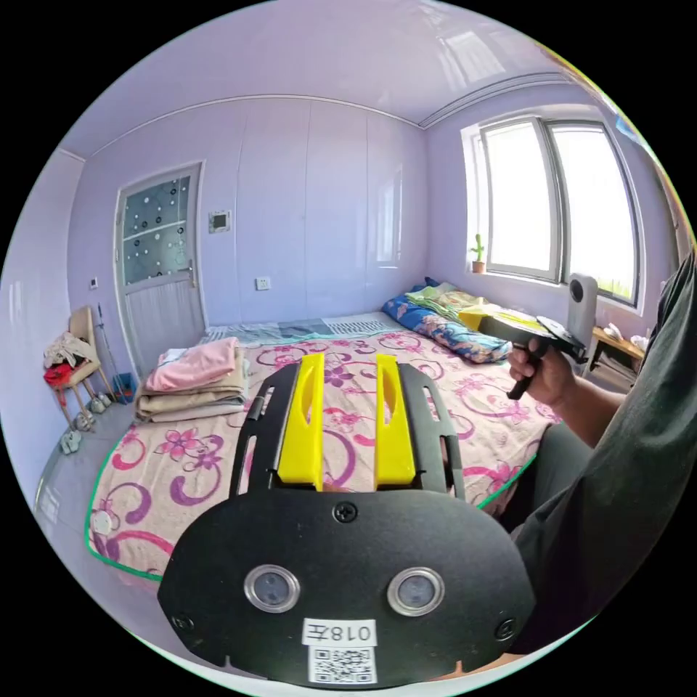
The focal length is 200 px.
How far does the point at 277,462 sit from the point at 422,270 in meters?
2.461

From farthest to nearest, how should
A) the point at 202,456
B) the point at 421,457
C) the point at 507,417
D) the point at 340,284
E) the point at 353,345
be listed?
the point at 340,284 > the point at 353,345 > the point at 507,417 > the point at 202,456 > the point at 421,457

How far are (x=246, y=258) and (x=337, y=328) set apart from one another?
1.006 meters

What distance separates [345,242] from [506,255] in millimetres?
1463

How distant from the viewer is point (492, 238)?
4.530 feet

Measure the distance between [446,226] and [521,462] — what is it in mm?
2174

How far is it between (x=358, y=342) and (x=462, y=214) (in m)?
1.671

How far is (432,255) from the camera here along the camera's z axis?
2.032 metres

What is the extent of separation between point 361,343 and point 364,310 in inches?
34.07

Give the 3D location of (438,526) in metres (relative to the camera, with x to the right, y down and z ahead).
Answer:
(0.024, 0.047, 0.041)

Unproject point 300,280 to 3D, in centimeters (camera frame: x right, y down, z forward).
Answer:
(-45.8, -67.0, 175.5)

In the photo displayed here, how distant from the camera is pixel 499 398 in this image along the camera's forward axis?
0.701 meters

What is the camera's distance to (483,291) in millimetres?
1544

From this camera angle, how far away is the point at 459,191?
1473 millimetres

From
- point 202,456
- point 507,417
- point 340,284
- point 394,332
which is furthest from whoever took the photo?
point 340,284

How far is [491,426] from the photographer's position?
553 mm

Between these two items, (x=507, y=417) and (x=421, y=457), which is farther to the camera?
(x=507, y=417)

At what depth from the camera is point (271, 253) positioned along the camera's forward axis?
1.572 meters

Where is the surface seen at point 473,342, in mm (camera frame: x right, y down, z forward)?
(700, -69, 1043)

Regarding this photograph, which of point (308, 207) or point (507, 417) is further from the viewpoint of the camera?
point (308, 207)

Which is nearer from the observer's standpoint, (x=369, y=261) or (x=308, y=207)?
(x=308, y=207)

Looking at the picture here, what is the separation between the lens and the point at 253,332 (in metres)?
1.471

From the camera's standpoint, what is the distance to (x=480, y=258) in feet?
5.195
